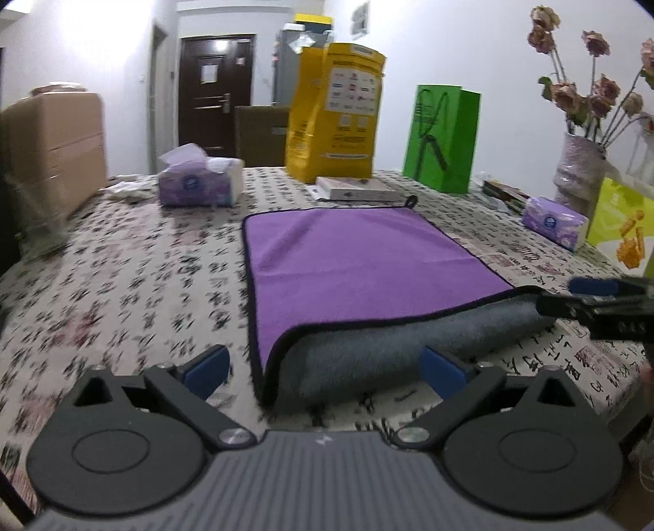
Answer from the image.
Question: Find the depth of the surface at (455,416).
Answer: 6.4 centimetres.

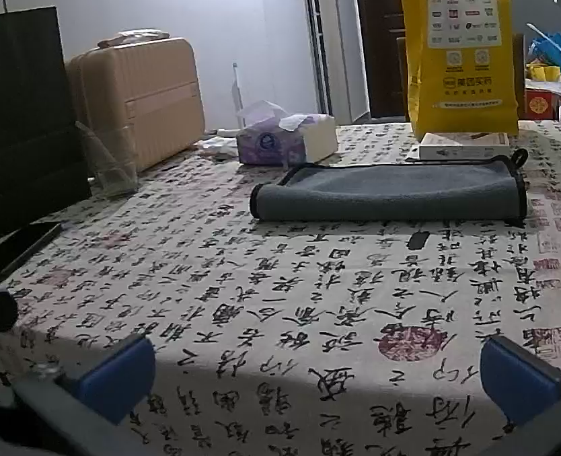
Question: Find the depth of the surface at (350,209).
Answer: 50.5 centimetres.

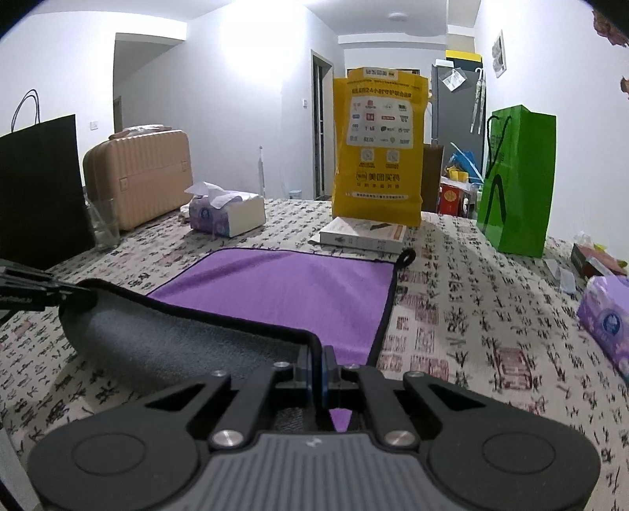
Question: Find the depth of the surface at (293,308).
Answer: 30.0 centimetres.

